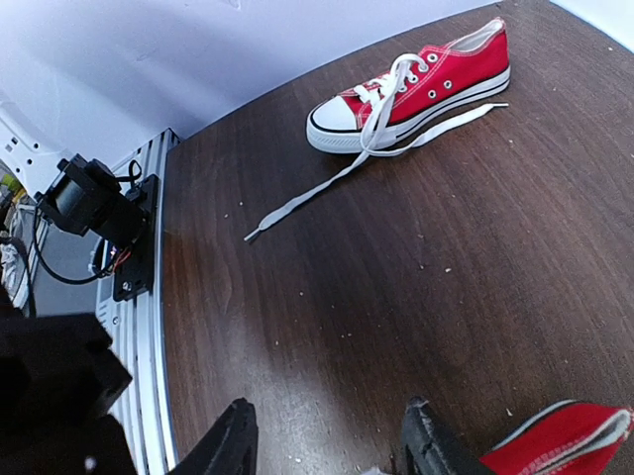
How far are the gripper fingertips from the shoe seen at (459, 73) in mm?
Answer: 326 millimetres
